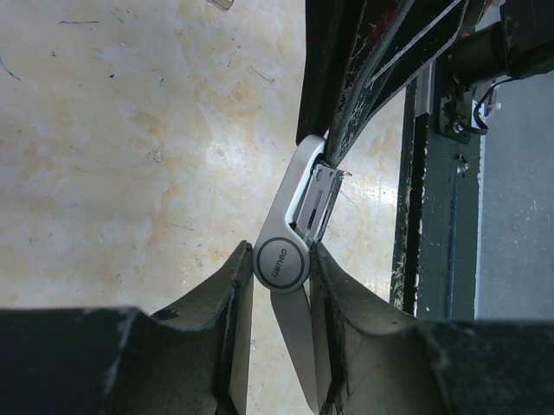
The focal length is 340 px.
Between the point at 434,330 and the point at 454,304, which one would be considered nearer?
the point at 434,330

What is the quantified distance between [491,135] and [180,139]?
0.46 m

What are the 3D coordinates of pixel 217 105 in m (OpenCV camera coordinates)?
(-0.052, -0.084, 0.278)

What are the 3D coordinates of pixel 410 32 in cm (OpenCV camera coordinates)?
(4.7, -6.4, 12.2)

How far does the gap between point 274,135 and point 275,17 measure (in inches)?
4.42

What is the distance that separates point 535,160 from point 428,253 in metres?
0.32

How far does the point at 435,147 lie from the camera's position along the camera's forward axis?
42.4 centimetres

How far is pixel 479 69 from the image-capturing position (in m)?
0.41

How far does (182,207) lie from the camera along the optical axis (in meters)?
0.26

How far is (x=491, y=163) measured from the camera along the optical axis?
0.49 metres

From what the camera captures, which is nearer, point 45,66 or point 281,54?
point 45,66

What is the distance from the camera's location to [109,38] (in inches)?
9.33

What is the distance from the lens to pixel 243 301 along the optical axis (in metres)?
0.10

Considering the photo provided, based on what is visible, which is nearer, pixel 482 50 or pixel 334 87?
pixel 334 87

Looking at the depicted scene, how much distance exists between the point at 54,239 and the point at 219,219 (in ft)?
0.37

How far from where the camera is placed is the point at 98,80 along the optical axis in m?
0.23

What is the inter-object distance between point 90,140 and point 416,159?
35.7 cm

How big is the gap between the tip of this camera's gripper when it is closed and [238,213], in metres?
0.14

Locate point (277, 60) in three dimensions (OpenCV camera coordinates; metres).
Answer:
(-0.004, -0.137, 0.311)

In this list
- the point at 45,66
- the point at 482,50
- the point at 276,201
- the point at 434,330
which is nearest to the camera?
the point at 434,330

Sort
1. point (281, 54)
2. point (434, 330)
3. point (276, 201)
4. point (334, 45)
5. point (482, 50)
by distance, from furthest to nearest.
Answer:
point (482, 50) > point (281, 54) > point (276, 201) > point (334, 45) > point (434, 330)

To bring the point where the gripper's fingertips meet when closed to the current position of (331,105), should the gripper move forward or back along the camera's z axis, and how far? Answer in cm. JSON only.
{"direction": "back", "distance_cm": 2.0}

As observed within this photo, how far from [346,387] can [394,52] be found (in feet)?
0.37

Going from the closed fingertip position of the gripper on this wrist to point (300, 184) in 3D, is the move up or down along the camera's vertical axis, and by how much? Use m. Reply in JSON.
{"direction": "up", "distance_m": 0.029}

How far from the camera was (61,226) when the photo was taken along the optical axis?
0.22 meters

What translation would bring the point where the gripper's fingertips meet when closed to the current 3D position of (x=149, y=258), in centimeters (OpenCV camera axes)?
(-9.6, 1.8, 9.4)

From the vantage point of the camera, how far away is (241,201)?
284mm
